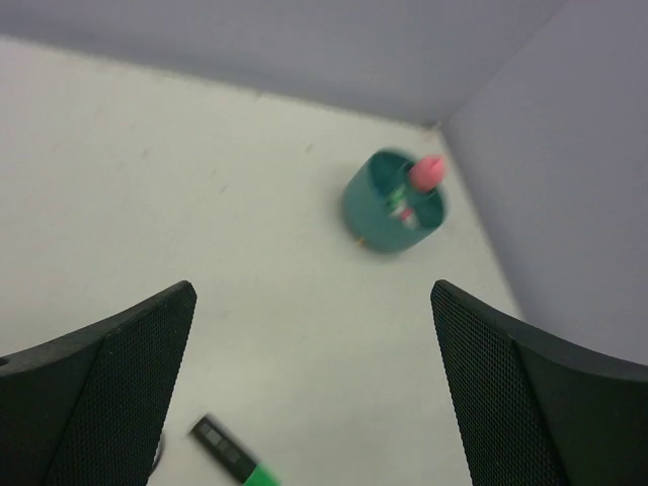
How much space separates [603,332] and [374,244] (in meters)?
0.416

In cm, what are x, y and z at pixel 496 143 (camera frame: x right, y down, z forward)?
(34.6, -21.4, 81.8)

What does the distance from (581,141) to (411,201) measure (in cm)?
35.9

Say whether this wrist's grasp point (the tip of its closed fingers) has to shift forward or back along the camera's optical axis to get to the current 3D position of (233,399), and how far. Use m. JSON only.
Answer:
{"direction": "forward", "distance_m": 0.274}

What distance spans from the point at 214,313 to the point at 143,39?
40.6 cm

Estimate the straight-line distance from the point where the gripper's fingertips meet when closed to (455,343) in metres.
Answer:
0.053

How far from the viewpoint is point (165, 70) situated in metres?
0.608

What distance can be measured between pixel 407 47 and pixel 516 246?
1.417ft

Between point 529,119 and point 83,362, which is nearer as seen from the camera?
point 83,362

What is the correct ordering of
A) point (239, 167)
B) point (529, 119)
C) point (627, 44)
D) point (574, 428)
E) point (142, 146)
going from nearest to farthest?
1. point (574, 428)
2. point (142, 146)
3. point (239, 167)
4. point (627, 44)
5. point (529, 119)

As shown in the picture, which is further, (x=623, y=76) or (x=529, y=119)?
(x=529, y=119)

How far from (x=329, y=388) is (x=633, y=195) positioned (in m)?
0.565

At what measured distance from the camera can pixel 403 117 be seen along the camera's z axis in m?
0.873

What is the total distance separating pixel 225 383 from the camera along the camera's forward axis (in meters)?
0.425

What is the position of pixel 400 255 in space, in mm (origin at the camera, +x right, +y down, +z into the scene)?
(118, 16, 666)

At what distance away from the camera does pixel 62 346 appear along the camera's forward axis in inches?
3.51

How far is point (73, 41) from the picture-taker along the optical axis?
1.738 feet

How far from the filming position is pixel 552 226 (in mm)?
722

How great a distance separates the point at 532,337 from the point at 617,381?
0.114 ft

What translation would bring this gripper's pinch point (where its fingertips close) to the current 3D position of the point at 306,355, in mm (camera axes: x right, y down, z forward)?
(-22, 111, 340)

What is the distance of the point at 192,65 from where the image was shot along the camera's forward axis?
0.613 meters

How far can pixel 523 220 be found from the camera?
765 millimetres

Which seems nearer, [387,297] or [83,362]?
[83,362]

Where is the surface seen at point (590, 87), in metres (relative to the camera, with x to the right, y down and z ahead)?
(0.452, -0.275, 0.677)

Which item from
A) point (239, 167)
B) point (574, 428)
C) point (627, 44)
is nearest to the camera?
point (574, 428)

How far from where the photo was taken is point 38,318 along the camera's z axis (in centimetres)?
37.1

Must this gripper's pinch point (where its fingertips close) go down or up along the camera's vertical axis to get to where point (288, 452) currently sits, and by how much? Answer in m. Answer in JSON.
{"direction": "down", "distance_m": 0.199}
